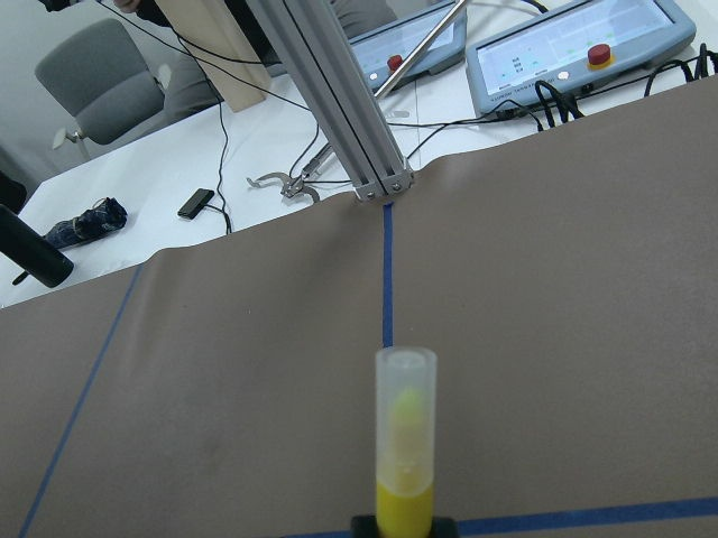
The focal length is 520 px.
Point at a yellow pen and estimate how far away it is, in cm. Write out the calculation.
Position in the image: (405, 369)
Edge pixels: (377, 442), (433, 442)
Size in the image = 433 - 377 = 56 px
Real size ≈ 1.5 cm
Distance = focal length × real size / size in the image = 520 × 1.5 / 56 = 13.9 cm
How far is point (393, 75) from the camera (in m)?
0.949
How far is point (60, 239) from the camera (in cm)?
115.7
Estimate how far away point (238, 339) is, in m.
0.573
